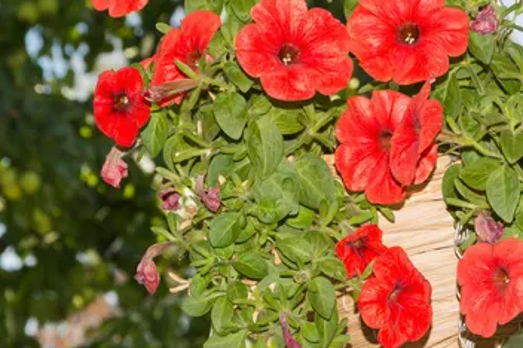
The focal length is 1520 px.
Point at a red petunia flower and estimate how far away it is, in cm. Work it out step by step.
Location: (407, 33)
Opposite edges: (352, 37), (468, 27)
Span in pixels = sqrt((468 - 352)^2 + (37 - 27)^2) = 116 px
Physical span: about 7.1 cm
Distance = focal length * physical span / span in pixels = 1520 * 7.1 / 116 = 93.0 cm
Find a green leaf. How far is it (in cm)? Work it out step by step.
Location: (265, 146)
Opposite edges: (263, 116), (266, 176)
Span in pixels = sqrt((266 - 263)^2 + (176 - 116)^2) = 60 px
Physical span: about 3.7 cm
Distance = focal length * physical span / span in pixels = 1520 * 3.7 / 60 = 93.7 cm
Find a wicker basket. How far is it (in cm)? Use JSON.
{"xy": [440, 271], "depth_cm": 96.4}
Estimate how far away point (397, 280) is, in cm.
92.1
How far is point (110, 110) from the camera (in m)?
0.99
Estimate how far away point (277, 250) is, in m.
0.97
